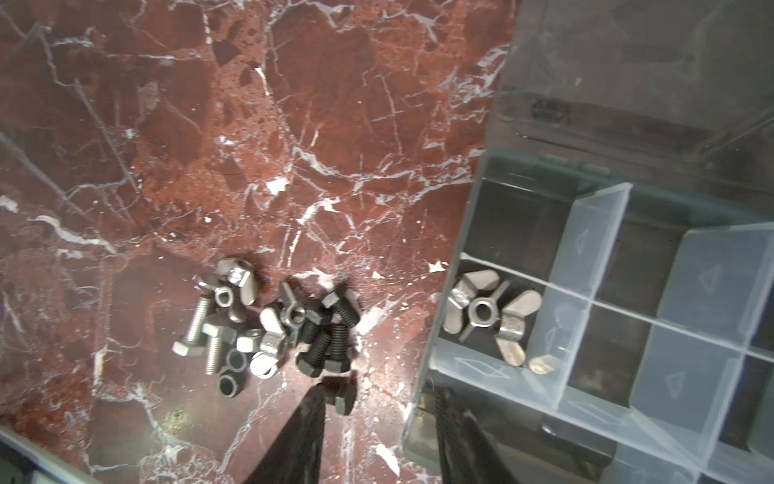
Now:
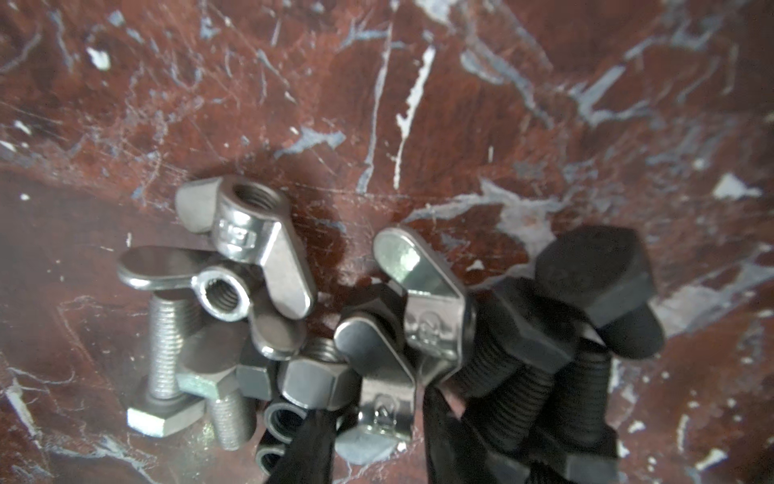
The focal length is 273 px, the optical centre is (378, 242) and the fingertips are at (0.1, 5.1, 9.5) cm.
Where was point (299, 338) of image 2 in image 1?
[247, 314]
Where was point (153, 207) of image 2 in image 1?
[208, 266]
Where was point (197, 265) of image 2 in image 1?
[219, 285]
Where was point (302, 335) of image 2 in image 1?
[248, 313]
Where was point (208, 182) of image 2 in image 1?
[230, 259]
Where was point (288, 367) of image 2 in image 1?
[241, 333]
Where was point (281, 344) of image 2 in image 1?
[241, 315]
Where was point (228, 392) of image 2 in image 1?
[219, 336]
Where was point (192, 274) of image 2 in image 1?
[217, 288]
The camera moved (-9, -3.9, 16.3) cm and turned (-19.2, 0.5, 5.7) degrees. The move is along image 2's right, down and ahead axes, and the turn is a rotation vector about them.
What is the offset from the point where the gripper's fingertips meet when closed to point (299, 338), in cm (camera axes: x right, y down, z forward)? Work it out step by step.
Same point in image 1: (247, 314)
Lens distortion: small
Without the rotation = (247, 314) rotated by (19.2, -0.5, -5.7) degrees = (252, 233)
Shift in y = 233 - 338 = -105 px
Pixels from centre = 233 - 242 = -9 px
Depth = (focal length × move down - pixels from centre × move ahead) / shift = (273 × (-3.9) - (-9) × 16.3) / (-105) = (-1064.7 - (-146.7)) / (-105) = -918 / (-105) = 8.7 cm
Right of the camera ≈ -2.5 cm
Down from the camera ≈ 2.8 cm
From the fingertips = (right, down, depth) - fingertips = (-2.5, 2.8, 8.7) - (0.1, 5.1, 9.5) = (-2.6, -2.3, -0.8) cm
Between the fingers? no
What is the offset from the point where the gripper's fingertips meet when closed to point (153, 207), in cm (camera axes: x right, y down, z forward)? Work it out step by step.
Same point in image 1: (208, 266)
Lens distortion: small
Without the rotation = (208, 266) rotated by (19.2, -0.5, -5.7) degrees = (200, 191)
Shift in x = 200 - 153 = 47 px
Pixels from centre = 200 - 378 = -178 px
Depth = (focal length × move right - pixels from centre × move ahead) / shift = (273 × (-9) - (-178) × 16.3) / 47 = (-2457 - (-2901.4)) / 47 = 444.4 / 47 = 9.5 cm
Right of the camera = (x - centre x) × depth / focal length = (153 - 378) × 9.5 / 273 = -7.8 cm
Down from the camera = (y - centre y) × depth / focal length = (207 - 242) × 9.5 / 273 = -1.2 cm
From the fingertips = (right, down, depth) - fingertips = (-7.8, -1.2, 9.5) - (0.1, 5.1, 9.5) = (-7.9, -6.3, 0.0) cm
Between the fingers? no
